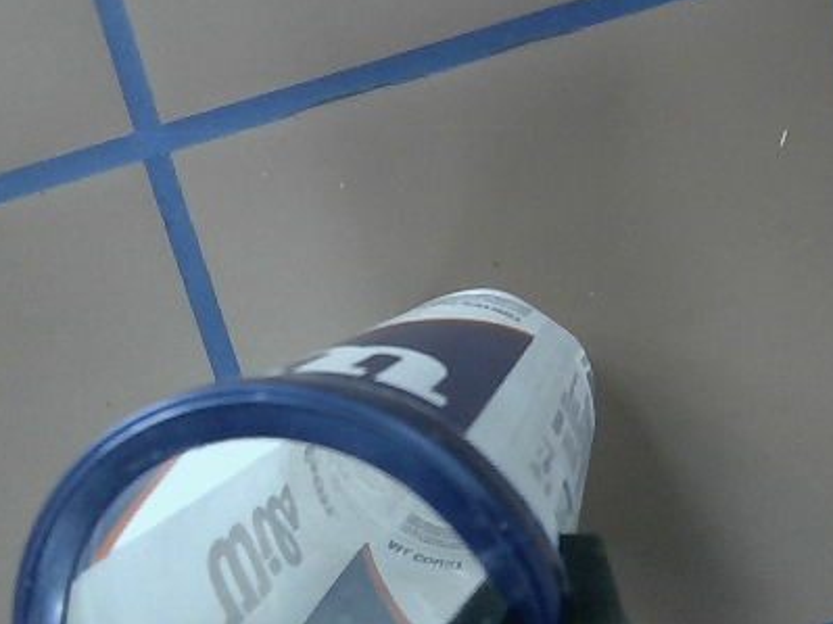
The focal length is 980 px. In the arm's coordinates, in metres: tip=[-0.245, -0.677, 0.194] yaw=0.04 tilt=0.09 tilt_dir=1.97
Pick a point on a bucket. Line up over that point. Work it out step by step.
Bucket: at (312, 514)
Spot straight below the gripper: (536, 400)
Gap right in the picture ≈ -0.046 m
Gap up in the picture ≈ 0.003 m
Picture right, in the arm's axes = (cos(yaw), sin(yaw)) = (cos(0.04), sin(0.04)) = (0.999, 0.040)
Picture up, in the arm's axes = (-sin(yaw), cos(yaw)) = (-0.040, 0.999)
Move = gap right × picture right + gap up × picture up = -0.046 × (0.999, 0.040) + 0.003 × (-0.040, 0.999) = (-0.046, 0.001) m
Target = tip + move = (-0.245, -0.677) + (-0.046, 0.001) = (-0.291, -0.676) m
Length of the move = √((-0.046)² + 0.001²) = 0.046 m
Lined up already (within 0.02 m)? 0.046 ≥ 0.02, so no
